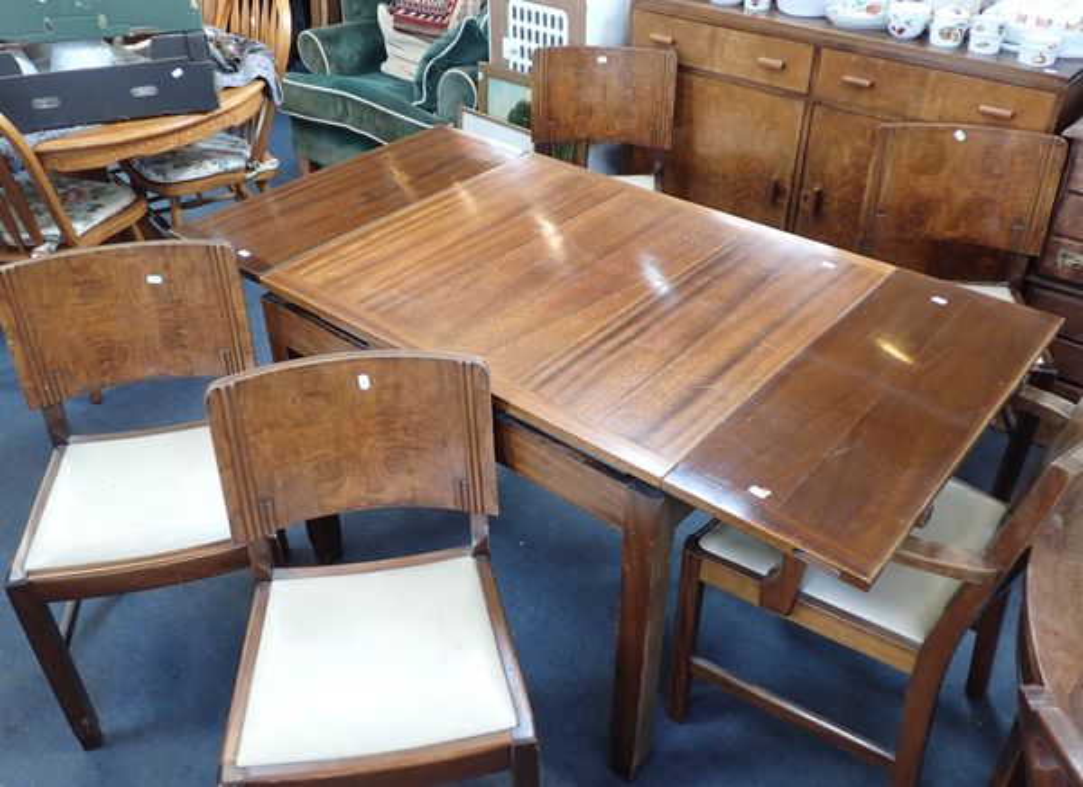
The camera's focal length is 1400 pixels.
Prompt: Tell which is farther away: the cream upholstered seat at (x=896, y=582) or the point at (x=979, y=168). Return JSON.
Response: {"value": "point at (x=979, y=168)"}

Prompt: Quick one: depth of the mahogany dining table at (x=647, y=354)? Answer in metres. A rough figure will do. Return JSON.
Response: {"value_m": 2.5}

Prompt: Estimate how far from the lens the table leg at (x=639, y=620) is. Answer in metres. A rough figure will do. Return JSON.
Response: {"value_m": 2.5}

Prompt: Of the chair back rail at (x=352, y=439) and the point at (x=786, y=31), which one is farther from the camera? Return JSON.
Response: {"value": "point at (x=786, y=31)"}

